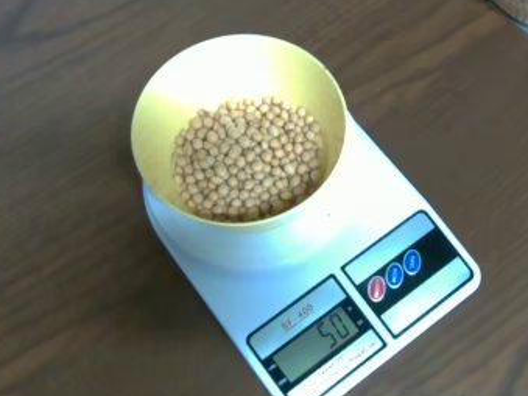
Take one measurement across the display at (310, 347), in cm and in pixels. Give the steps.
Real span: about 5.1 cm
Opposite edges: (282, 369), (349, 319)
Span in pixels = sqrt((349 - 282)^2 + (369 - 319)^2) = 84 px
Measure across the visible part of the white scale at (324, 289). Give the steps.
Real span: about 15.1 cm
Opposite edges: (215, 312), (401, 173)
Span in pixels = sqrt((401 - 215)^2 + (312 - 173)^2) = 232 px
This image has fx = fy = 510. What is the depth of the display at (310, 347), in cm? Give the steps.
Distance from the camera = focal length * real span / span in pixels = 510 * 5.1 / 84 = 31.0 cm
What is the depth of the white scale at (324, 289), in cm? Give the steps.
Distance from the camera = focal length * real span / span in pixels = 510 * 15.1 / 232 = 33.2 cm
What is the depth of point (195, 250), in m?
0.30
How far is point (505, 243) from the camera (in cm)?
34.3
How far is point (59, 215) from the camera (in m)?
0.35
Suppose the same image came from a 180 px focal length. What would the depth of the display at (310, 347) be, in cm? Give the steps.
Distance from the camera = focal length * real span / span in pixels = 180 * 5.1 / 84 = 10.9 cm
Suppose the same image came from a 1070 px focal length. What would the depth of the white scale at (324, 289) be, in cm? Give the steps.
Distance from the camera = focal length * real span / span in pixels = 1070 * 15.1 / 232 = 69.6 cm
